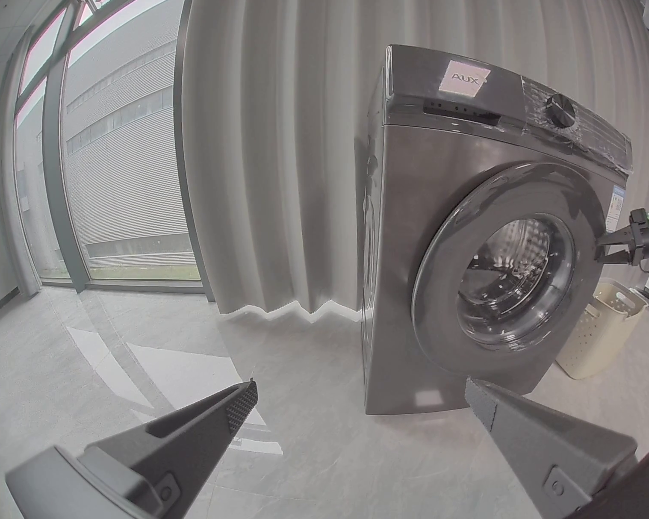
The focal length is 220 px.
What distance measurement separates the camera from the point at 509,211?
281 mm

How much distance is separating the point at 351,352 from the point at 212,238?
743mm

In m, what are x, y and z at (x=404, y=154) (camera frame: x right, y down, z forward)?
(0.108, -0.148, 0.280)

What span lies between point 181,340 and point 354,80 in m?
1.249

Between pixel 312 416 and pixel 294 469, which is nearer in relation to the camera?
pixel 294 469

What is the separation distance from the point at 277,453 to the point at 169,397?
0.451 metres

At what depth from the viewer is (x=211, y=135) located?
75.9 cm

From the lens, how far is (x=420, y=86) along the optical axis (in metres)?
0.231

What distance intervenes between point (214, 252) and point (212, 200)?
8.68 inches

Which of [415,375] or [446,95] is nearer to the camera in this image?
[446,95]

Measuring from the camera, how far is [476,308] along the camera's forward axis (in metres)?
0.455

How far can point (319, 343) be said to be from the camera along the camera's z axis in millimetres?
870

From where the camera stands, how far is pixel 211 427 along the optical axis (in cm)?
6.5

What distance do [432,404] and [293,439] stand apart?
40.5 centimetres

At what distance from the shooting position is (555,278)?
340 millimetres

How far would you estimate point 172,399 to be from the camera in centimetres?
61.8

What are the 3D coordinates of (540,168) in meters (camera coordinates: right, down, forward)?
(0.344, -0.158, 0.243)

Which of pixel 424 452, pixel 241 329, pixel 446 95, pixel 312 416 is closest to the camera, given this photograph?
pixel 446 95

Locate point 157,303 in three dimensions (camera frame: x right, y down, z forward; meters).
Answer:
(-1.038, 0.254, 1.193)

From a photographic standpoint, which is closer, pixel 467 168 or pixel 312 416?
pixel 467 168

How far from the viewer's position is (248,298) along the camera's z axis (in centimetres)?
107.2

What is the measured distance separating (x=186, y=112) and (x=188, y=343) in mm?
936

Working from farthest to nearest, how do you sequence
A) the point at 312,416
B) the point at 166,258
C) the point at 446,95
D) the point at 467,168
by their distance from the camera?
the point at 166,258
the point at 312,416
the point at 467,168
the point at 446,95
